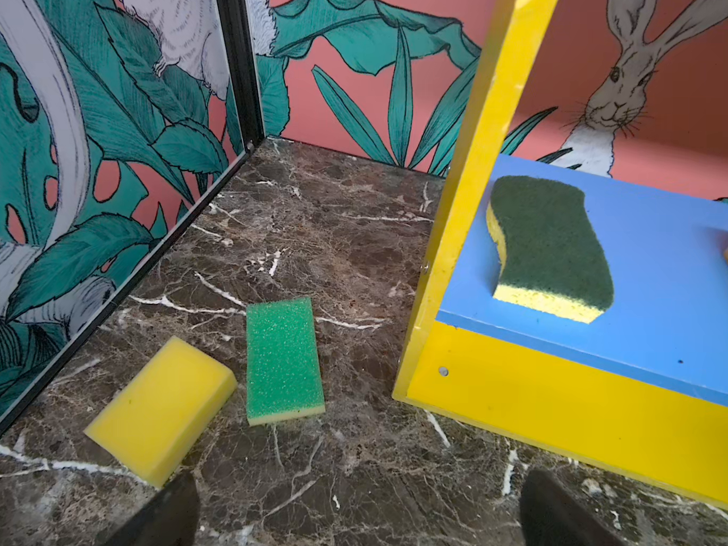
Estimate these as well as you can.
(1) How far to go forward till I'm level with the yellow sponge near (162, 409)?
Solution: Around 16.6 cm to go.
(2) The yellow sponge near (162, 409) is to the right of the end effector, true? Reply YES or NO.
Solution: NO
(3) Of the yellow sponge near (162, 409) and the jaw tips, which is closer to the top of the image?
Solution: The yellow sponge near (162, 409) is closer to the top edge than the jaw tips.
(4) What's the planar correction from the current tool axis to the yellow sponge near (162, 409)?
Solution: You'd move 15.9 cm left and 13.3 cm down.
